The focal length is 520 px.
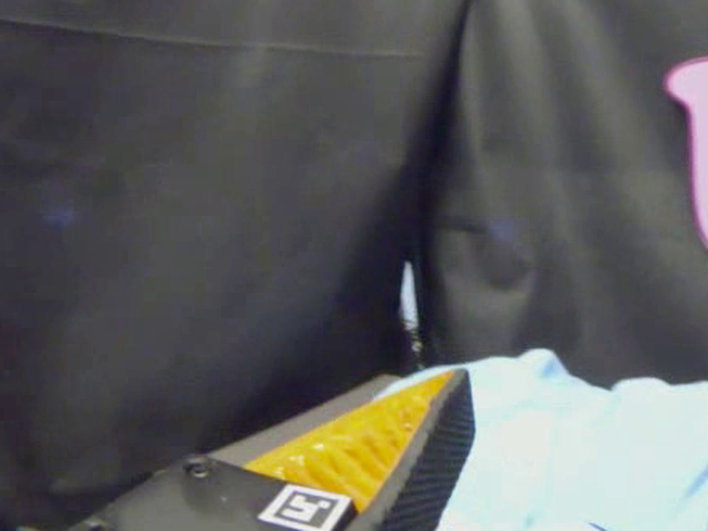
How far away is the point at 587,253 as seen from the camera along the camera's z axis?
0.617 metres

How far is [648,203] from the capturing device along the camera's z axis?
0.550m

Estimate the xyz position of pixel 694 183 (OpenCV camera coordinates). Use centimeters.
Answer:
(39.3, -10.5, 50.8)

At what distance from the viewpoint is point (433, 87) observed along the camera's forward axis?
657 mm

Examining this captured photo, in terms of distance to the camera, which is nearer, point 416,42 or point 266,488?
point 266,488

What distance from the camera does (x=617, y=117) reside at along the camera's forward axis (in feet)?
1.828

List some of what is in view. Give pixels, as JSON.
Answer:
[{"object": "light blue folded garment", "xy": [572, 520]}]

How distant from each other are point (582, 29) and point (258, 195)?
0.476 m

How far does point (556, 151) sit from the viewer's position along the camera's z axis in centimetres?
61.3

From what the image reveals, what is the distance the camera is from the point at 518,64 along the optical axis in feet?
2.000

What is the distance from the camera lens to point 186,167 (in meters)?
0.525

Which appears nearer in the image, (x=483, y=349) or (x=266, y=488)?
(x=266, y=488)

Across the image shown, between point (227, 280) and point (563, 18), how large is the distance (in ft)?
1.843

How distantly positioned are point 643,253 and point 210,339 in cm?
52.2

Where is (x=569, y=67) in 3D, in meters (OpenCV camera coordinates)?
(0.264, -0.293, 0.586)

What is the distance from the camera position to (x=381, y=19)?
60.4cm

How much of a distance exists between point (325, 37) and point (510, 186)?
0.324 meters
